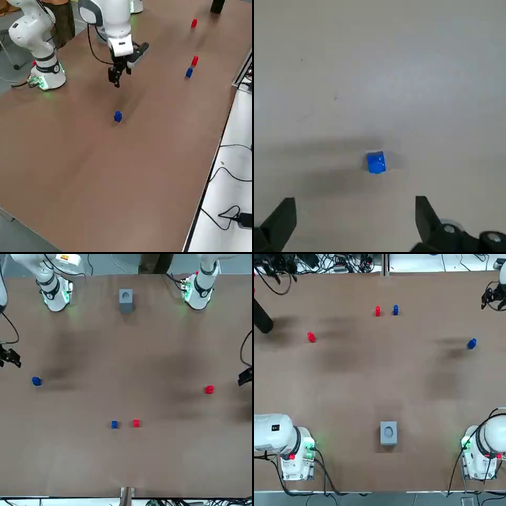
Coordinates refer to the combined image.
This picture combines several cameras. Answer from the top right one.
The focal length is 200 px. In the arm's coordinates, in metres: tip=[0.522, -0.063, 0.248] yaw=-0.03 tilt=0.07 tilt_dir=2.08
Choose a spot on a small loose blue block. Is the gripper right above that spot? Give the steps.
Small loose blue block: pixel (376, 163)
Where the gripper would land: (369, 148)
Error right in the image ≈ 0.014 m
Error up in the image ≈ -0.020 m
Image right, in the arm's axes = (cos(yaw), sin(yaw)) = (cos(-0.03), sin(-0.03)) = (1.000, -0.030)
Image up, in the arm's axes = (-sin(yaw), cos(yaw)) = (0.030, 1.000)
Move = error right × image right + error up × image up = 0.014 × (1.000, -0.030) + (-0.020) × (0.030, 1.000) = (0.013, -0.020) m
Goal = tip + move = (0.522, -0.063) + (0.013, -0.020) = (0.535, -0.083) m
Length of the move = √(0.013² + (-0.020)²) = 0.024 m
Lined up (within 0.02 m)? 0.024 ≥ 0.02, so no
